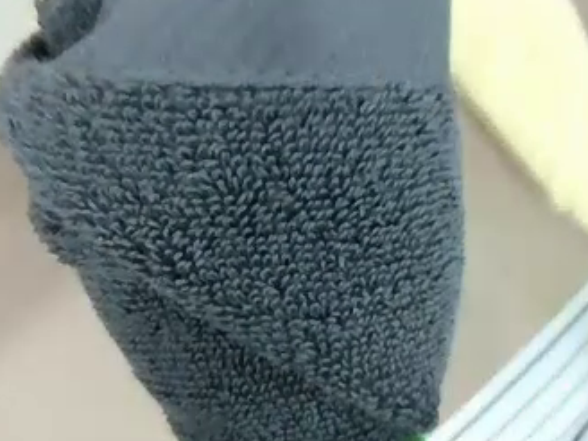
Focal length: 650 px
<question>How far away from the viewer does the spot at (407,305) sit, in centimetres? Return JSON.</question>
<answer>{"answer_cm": 9}</answer>
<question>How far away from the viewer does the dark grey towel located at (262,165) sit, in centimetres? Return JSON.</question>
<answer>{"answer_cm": 8}</answer>
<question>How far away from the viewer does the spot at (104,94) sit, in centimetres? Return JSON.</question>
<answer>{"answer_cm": 8}</answer>
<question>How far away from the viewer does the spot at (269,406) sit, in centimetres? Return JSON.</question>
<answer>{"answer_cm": 10}</answer>
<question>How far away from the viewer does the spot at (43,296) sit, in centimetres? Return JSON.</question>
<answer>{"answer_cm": 34}</answer>
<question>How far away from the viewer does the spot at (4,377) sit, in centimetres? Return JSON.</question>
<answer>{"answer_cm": 34}</answer>
